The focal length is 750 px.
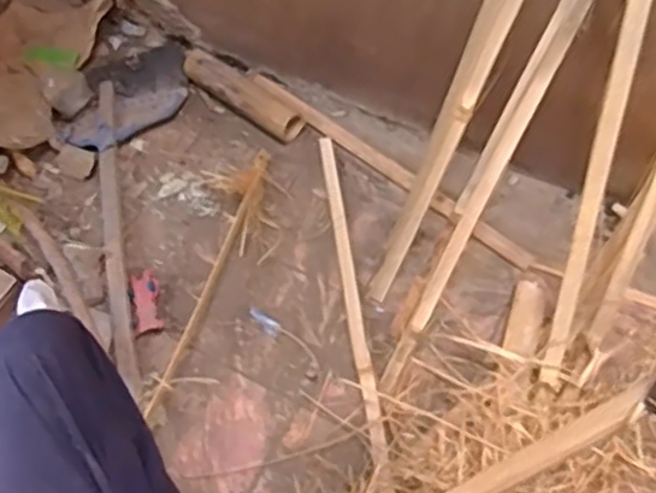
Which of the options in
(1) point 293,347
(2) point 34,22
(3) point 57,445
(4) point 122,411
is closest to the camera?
(3) point 57,445

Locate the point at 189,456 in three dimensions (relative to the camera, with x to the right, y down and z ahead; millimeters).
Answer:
(-192, 291, 1014)

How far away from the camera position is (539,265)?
3.923ft

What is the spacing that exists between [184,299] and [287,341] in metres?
0.18

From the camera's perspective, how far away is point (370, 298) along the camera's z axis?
1.18 meters

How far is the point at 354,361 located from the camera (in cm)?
110.1

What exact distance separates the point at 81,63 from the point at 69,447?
0.93 meters

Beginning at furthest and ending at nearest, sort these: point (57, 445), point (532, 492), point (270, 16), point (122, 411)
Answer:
point (270, 16) → point (532, 492) → point (122, 411) → point (57, 445)

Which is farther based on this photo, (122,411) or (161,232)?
(161,232)

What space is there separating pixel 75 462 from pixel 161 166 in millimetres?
716

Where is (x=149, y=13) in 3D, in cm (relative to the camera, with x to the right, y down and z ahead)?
(-34.1, -44.0, 142.6)

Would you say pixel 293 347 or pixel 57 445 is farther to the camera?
pixel 293 347

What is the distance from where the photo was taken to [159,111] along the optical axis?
53.39 inches

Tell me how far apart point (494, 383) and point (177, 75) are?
0.79 metres

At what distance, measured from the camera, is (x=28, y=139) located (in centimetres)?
125.8

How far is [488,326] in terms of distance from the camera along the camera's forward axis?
114.7cm

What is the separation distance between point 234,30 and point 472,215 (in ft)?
1.94

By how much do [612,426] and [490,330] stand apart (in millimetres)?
864

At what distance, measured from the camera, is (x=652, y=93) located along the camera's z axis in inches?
42.60

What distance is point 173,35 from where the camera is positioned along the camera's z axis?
1.43 meters

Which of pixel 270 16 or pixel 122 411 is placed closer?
pixel 122 411

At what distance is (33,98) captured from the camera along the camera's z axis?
1289 mm

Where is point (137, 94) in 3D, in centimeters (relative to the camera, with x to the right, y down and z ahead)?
(-35.2, -27.9, 137.3)
